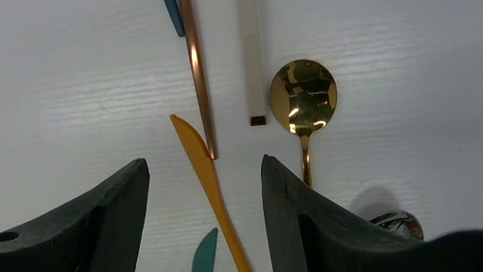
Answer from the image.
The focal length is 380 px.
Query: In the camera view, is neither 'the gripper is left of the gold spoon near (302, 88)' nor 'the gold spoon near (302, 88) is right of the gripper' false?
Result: yes
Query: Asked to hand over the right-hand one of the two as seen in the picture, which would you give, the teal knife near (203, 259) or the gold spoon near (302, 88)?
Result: the gold spoon
